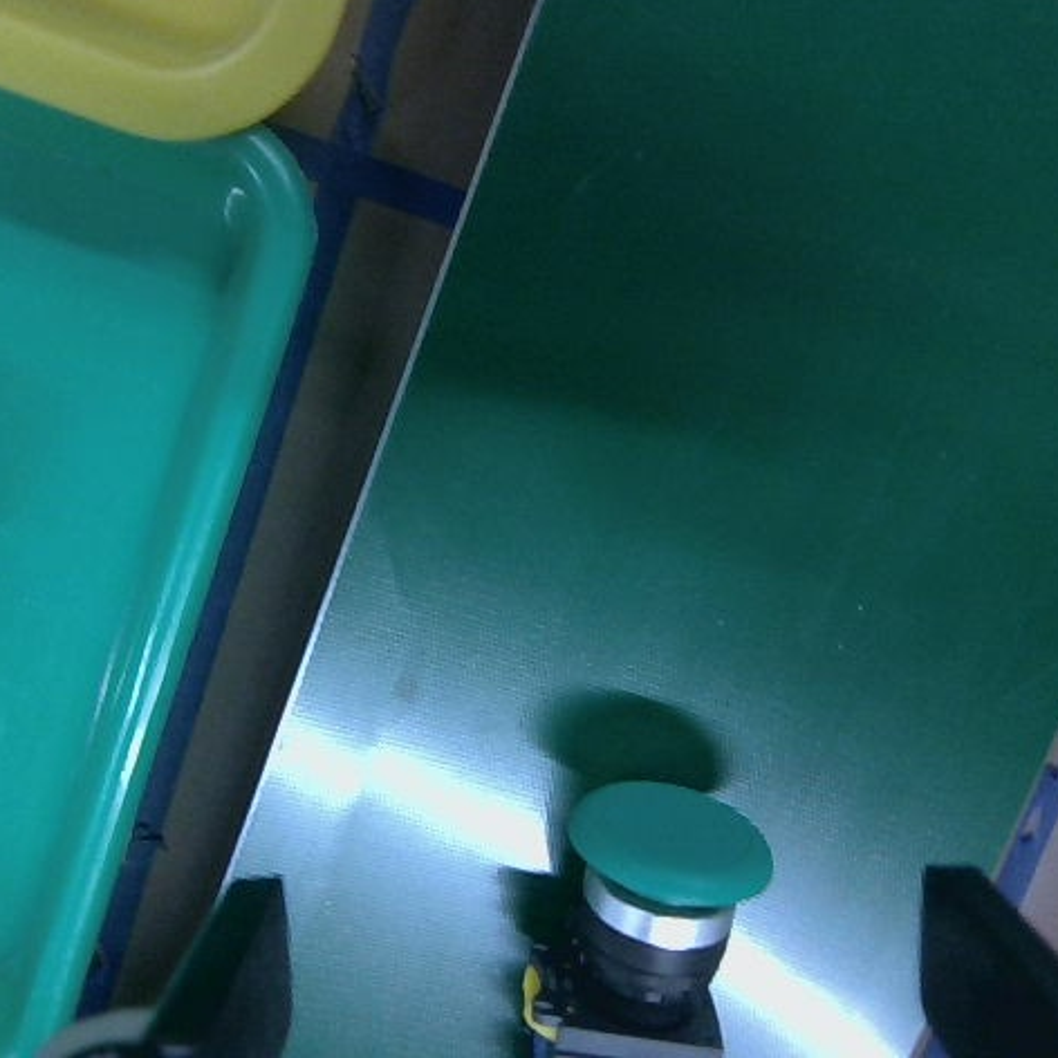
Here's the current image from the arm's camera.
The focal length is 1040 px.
Please report the distance between the lens and the green-capped button at <666, 843>. (Unit: mm) Digits only.
=> 198
Tell me the actual length of the green-capped button at <666, 843>. (Unit: mm) Digits only.
=> 39
